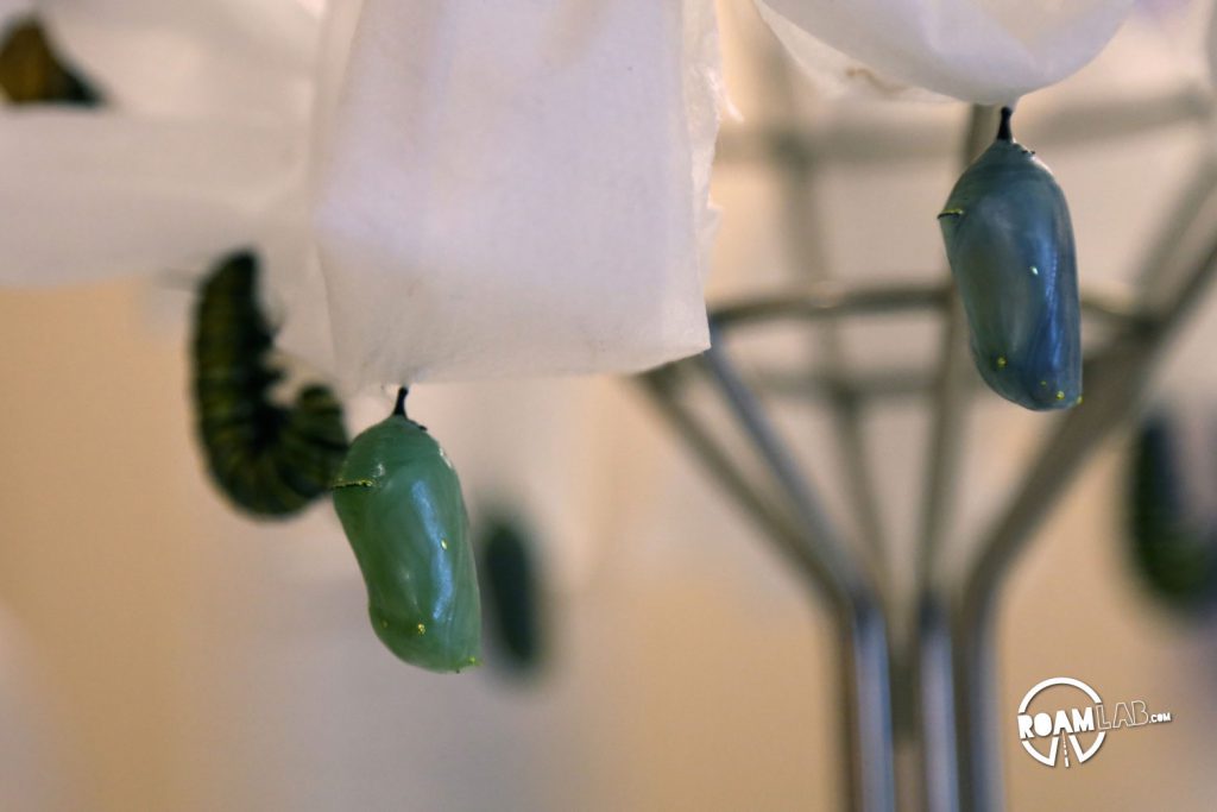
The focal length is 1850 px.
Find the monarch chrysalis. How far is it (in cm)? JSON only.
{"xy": [1016, 275], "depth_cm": 17.1}
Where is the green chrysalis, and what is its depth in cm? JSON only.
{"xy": [411, 545], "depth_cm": 17.4}
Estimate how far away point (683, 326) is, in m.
0.184
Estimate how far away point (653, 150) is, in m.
0.181
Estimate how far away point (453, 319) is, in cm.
17.9
